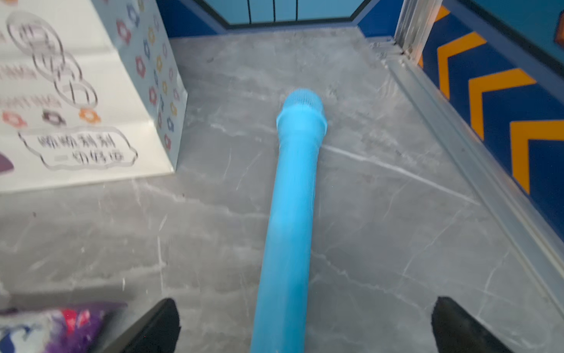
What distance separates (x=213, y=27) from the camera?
1.291ft

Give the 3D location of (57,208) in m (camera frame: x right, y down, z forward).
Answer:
(-0.187, 0.024, 0.238)

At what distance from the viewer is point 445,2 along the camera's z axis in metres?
0.352

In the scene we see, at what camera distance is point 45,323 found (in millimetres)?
164

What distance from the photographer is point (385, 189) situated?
237 millimetres

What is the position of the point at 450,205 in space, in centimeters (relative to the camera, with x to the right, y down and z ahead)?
(15.5, 2.4, 22.7)

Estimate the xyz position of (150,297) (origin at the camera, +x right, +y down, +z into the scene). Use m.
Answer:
(-0.090, 0.078, 0.194)

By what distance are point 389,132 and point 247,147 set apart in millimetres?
157

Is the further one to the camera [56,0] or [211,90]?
[211,90]

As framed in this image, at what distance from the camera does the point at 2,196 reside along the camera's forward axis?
0.247m

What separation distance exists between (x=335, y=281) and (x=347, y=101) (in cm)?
20.2

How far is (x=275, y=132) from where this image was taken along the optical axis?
282 mm

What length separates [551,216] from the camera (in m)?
0.255

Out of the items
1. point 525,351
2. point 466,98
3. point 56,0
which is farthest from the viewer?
point 466,98

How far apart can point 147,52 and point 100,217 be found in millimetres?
132

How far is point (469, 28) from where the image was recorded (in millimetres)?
321

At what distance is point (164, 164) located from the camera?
24.7 centimetres

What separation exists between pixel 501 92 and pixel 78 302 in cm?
45.4

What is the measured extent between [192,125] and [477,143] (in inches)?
13.59

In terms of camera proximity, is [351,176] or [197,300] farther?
[351,176]

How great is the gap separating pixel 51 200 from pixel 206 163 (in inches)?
5.11

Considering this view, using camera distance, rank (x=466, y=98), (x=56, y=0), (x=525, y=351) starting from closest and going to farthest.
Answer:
(x=56, y=0), (x=525, y=351), (x=466, y=98)

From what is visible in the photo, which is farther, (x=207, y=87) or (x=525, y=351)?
(x=207, y=87)
